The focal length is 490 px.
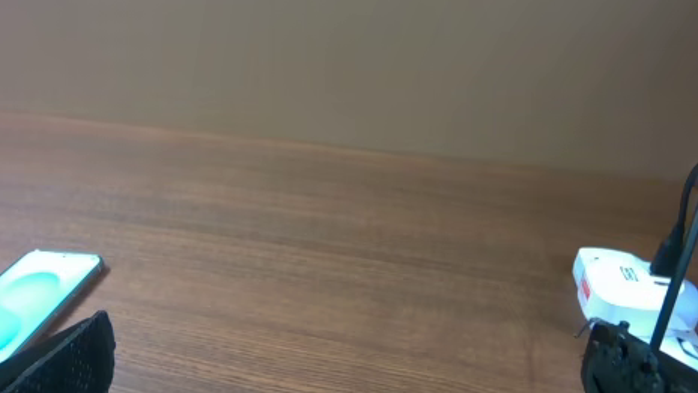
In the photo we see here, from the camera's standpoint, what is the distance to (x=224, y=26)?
599mm

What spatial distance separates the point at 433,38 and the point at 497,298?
31.4 centimetres

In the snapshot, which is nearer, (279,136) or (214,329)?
(214,329)

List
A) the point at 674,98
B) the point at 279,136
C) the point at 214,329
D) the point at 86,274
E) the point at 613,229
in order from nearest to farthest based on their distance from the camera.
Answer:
1. the point at 214,329
2. the point at 86,274
3. the point at 613,229
4. the point at 674,98
5. the point at 279,136

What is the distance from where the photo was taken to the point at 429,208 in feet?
1.699

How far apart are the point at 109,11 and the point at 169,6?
86 millimetres

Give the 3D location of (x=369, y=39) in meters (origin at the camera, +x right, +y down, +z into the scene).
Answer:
(0.024, -0.188, 0.575)

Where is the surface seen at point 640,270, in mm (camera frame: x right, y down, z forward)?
(199, 50, 335)

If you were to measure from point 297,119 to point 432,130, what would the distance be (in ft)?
0.583

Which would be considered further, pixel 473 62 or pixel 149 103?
pixel 149 103

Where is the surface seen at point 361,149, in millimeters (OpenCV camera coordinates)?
(17, -63, 647)

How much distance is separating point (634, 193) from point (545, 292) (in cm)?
25.1

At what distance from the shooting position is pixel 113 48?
2.106 feet

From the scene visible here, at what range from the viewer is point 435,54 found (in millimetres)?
571

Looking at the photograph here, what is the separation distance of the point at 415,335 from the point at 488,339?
5.2 centimetres

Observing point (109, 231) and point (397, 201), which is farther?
point (397, 201)

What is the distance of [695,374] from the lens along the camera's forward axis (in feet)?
0.241

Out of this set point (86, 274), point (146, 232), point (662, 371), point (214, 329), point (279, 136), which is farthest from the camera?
point (279, 136)

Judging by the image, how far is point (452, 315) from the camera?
378 mm

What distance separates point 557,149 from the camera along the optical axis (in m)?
0.601

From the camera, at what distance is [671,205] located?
0.547 metres

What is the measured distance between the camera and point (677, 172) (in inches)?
23.13

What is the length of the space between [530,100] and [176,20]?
451 mm
